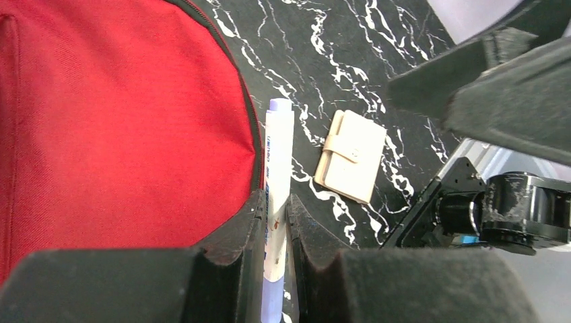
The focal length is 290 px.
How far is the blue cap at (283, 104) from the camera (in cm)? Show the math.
Actual span ≈ 1.0 cm
Edges: (269, 104), (291, 104)
Span in the image = 291 - 269 = 22 px
Distance = focal length * actual span / span in the image = 290 * 1.0 / 22 = 13.2 cm
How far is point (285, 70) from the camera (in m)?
0.37
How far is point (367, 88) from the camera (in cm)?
41.7
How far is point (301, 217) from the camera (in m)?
0.11
